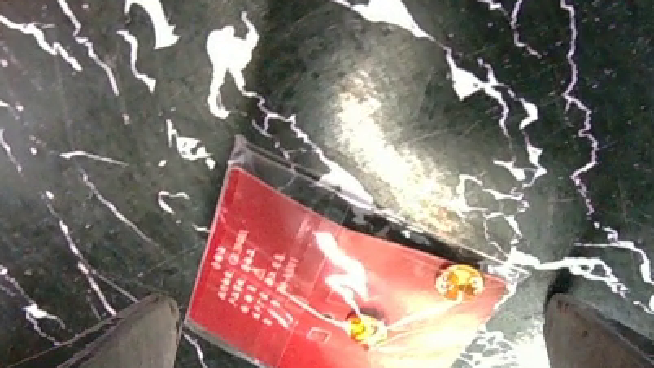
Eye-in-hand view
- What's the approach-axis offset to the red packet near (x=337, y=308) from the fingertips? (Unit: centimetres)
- 0.7 cm.
